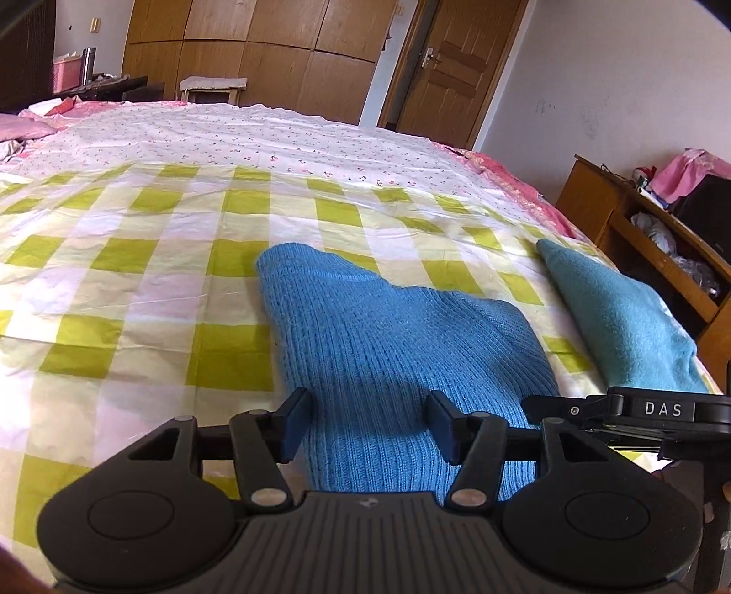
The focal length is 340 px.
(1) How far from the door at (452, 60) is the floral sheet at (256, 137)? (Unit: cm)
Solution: 239.4cm
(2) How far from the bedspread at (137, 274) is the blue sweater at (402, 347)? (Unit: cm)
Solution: 22.4cm
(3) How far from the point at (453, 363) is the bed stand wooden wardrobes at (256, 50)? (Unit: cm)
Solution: 224.3cm
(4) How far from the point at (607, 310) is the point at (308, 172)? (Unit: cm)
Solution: 48.7cm
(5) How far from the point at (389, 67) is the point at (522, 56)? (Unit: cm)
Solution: 124.9cm
